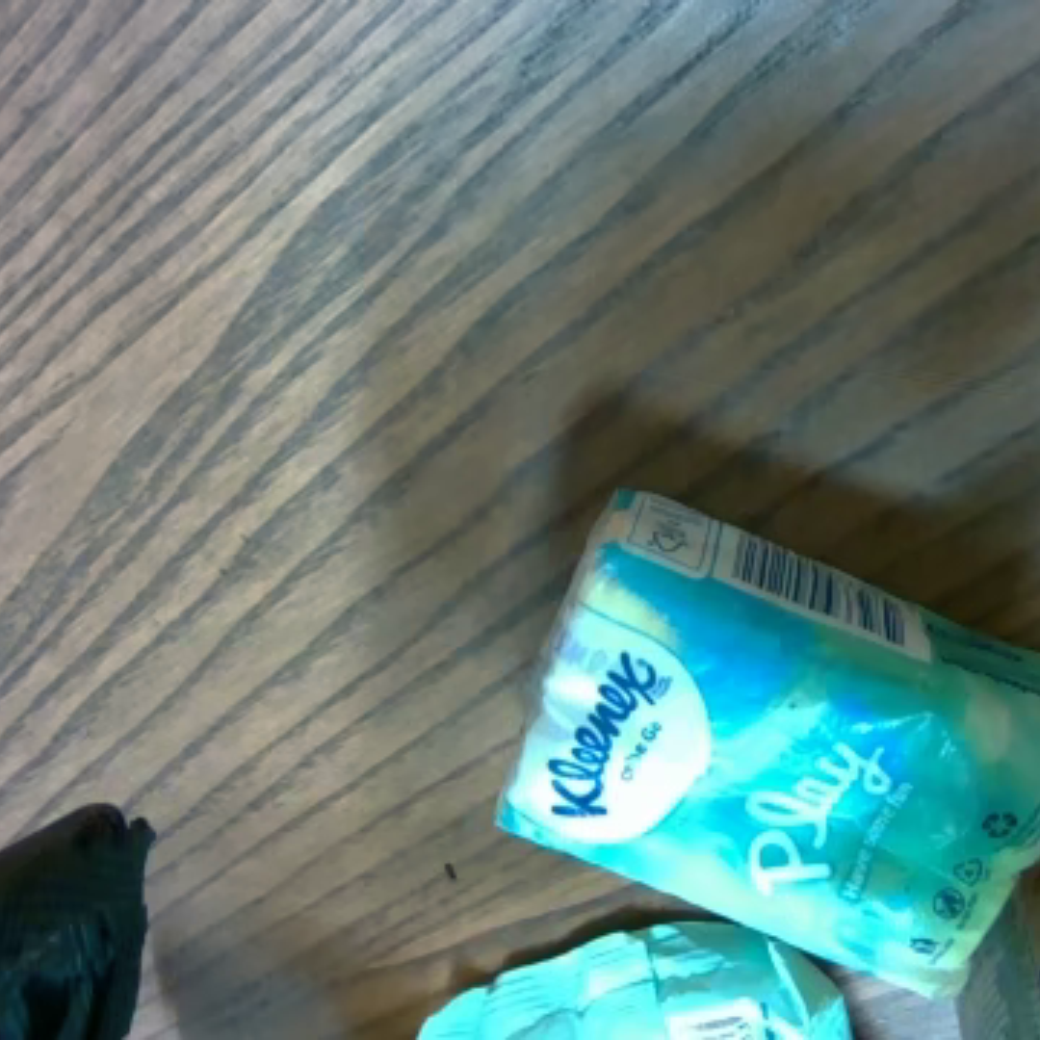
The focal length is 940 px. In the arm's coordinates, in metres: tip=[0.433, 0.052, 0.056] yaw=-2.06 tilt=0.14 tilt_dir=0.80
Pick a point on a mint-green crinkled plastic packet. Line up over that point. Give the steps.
Mint-green crinkled plastic packet: at (804, 755)
Spot straight below the gripper: (667, 678)
Offset right in the image ≈ 0.019 m
Offset up in the image ≈ -0.010 m
Image right, in the arm's axes = (cos(yaw), sin(yaw)) = (cos(-2.06), sin(-2.06)) = (-0.470, -0.883)
Image up, in the arm's axes = (-sin(yaw), cos(yaw)) = (0.883, -0.470)
Move = offset right * image right + offset up * image up = 0.019 * (-0.470, -0.883) + (-0.010) * (0.883, -0.470) = (-0.018, -0.012) m
New position = tip + move = (0.433, 0.052) + (-0.018, -0.012) = (0.415, 0.040) m
Length of the move = sqrt((-0.018)^2 + (-0.012)^2) = 0.022 m
Lined up already (within 0.02 m)? 0.022 >= 0.02, so no
